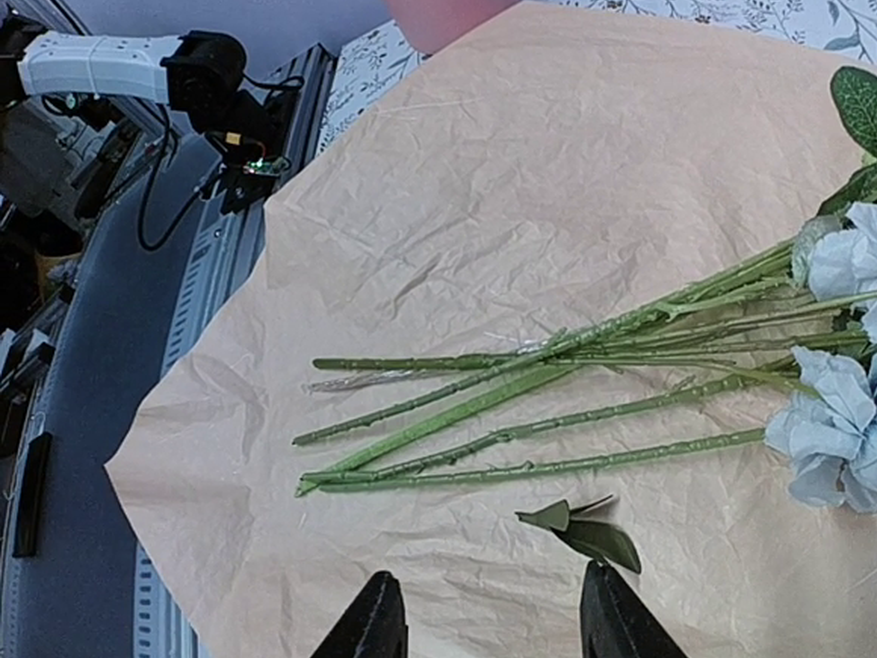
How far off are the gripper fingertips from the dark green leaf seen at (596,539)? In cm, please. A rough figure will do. 12
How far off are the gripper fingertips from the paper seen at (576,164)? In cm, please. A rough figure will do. 26
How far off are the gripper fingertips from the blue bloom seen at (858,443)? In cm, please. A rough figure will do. 13
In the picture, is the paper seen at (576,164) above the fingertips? yes
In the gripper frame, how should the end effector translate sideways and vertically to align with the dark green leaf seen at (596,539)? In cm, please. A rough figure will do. right 4 and down 8
